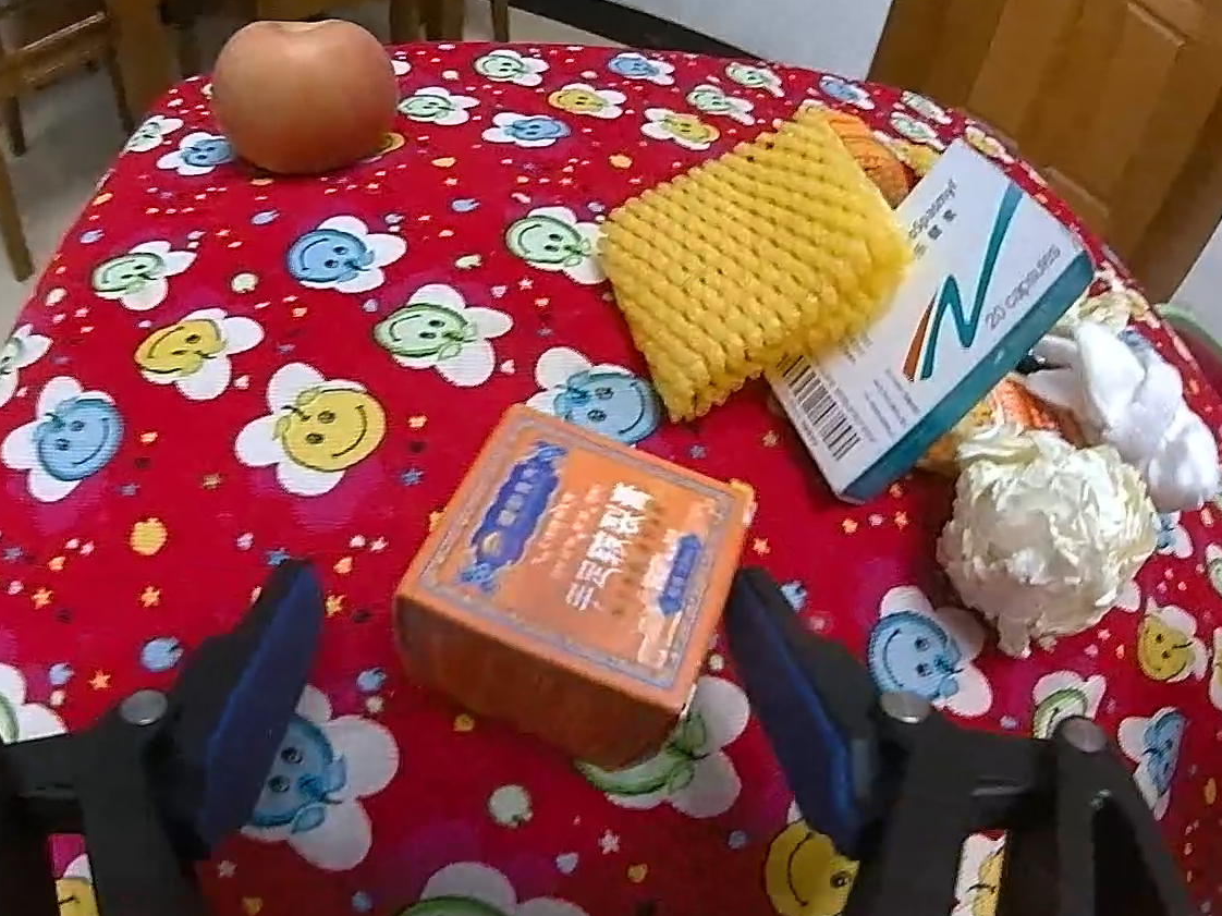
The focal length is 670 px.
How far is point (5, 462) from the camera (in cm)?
14.4
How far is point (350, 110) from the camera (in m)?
0.232
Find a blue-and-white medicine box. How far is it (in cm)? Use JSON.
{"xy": [938, 330], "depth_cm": 13.8}
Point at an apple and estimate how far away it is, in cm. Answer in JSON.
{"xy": [303, 96], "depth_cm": 22.0}
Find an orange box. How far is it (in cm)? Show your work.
Position in the image: (575, 586)
Endpoints: (429, 530), (712, 644)
Apparent size = sqrt((712 - 429)**2 + (644 - 530)**2) = 305 px
Physical size ~ 4.7 cm
Distance from the camera = focal length * physical size / apparent size = 670 * 4.7 / 305 = 10.3 cm
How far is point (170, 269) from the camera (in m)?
0.202
